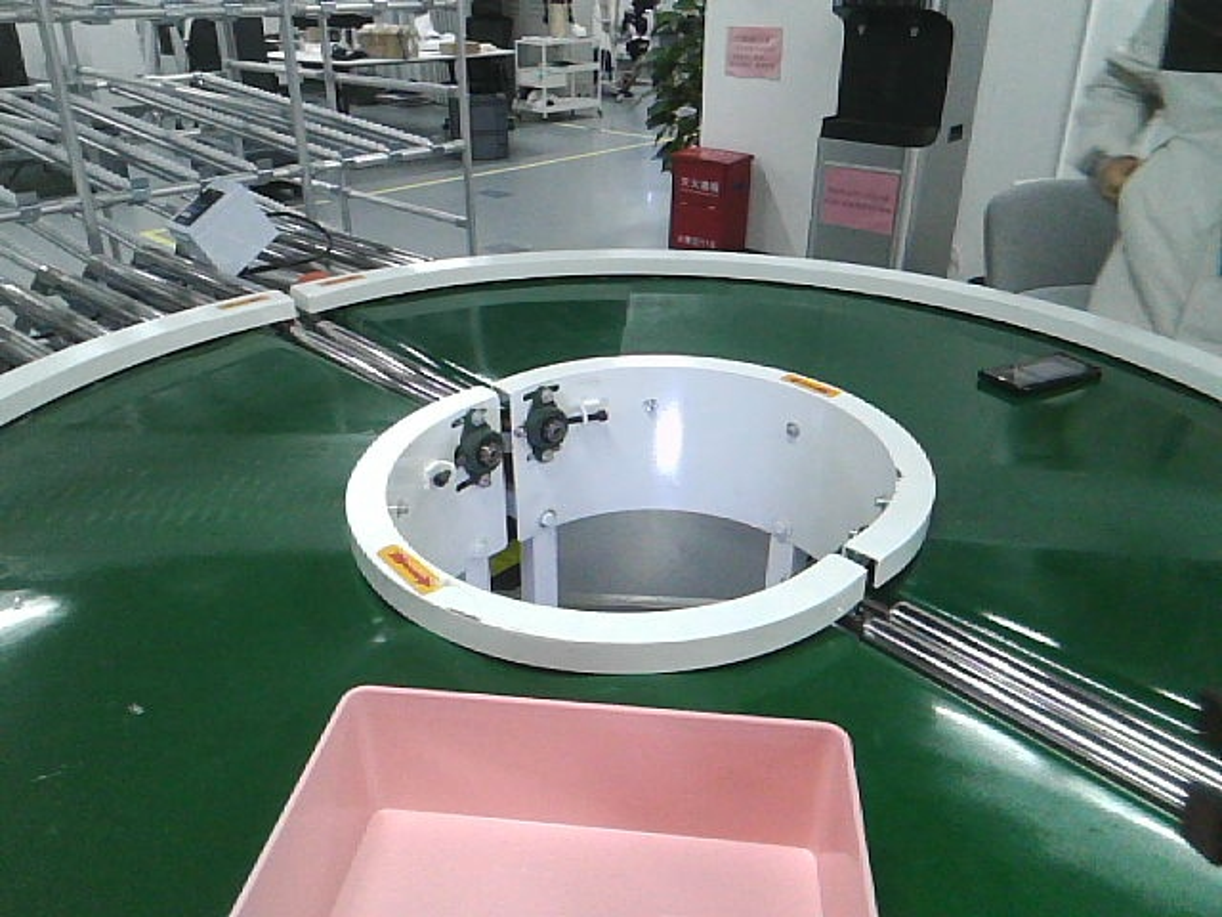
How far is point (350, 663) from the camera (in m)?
0.80
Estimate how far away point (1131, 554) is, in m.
0.94
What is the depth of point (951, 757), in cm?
70.3
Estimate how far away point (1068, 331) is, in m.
1.45
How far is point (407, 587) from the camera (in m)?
0.83
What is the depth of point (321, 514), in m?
1.00
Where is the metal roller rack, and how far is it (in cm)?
(296, 146), 243.8 cm
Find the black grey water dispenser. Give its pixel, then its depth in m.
(892, 176), 3.274 m
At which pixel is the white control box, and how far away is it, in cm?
(226, 228), 191.1 cm
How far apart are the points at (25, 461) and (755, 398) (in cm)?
89.7
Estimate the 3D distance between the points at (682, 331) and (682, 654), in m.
0.84
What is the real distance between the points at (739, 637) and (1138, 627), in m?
0.38
